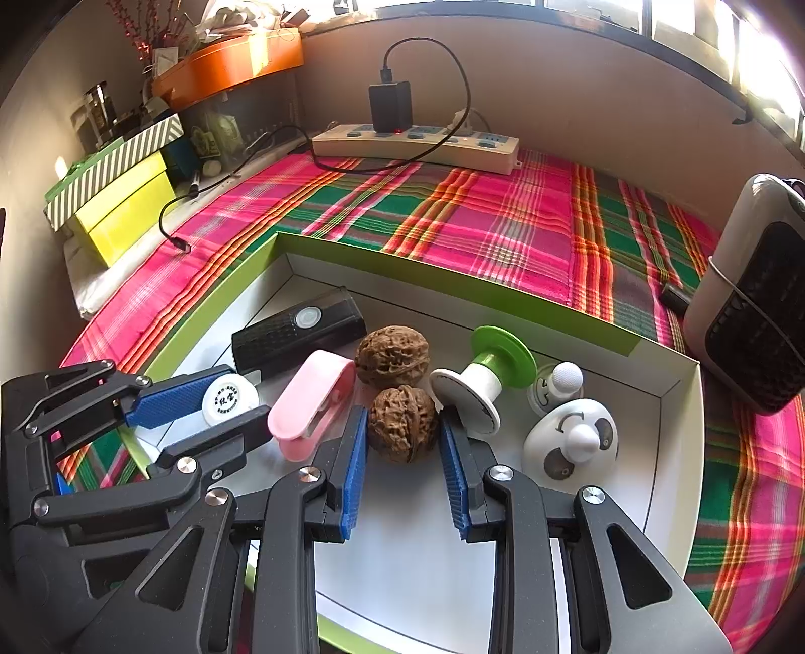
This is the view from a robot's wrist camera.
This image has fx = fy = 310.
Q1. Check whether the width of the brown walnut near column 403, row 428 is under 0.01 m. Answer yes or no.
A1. No

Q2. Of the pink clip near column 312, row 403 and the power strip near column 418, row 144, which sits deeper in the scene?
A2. That's the power strip.

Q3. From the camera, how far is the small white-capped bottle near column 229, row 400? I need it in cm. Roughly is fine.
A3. Close to 11 cm.

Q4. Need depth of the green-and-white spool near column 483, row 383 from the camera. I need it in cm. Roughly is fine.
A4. Somewhere near 11 cm.

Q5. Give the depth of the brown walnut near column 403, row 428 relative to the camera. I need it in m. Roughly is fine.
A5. I'd estimate 0.10 m.

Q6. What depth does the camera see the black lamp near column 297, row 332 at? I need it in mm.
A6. The black lamp near column 297, row 332 sits about 134 mm away.

